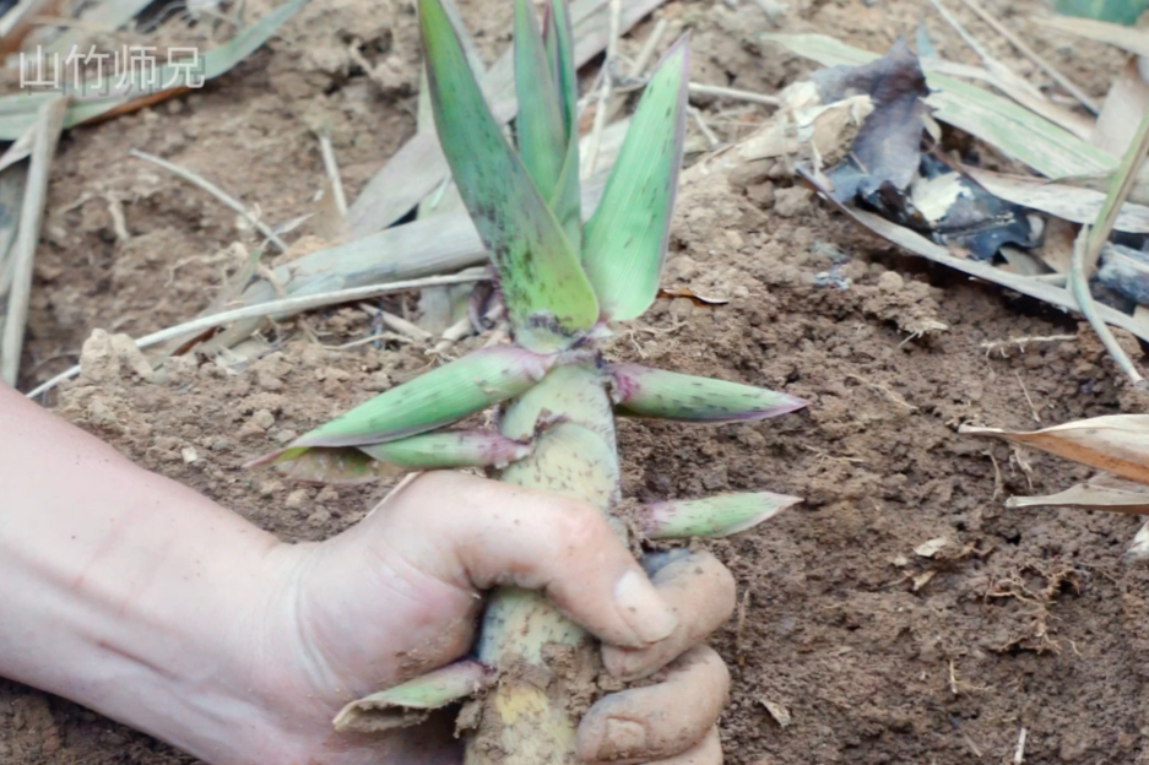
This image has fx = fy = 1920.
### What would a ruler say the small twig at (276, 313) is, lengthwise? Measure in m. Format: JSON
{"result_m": 0.122}

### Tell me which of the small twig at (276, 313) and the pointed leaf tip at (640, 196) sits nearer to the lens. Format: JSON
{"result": "pointed leaf tip"}

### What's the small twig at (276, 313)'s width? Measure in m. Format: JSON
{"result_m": 0.004}

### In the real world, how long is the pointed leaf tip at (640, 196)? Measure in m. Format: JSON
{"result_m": 0.060}

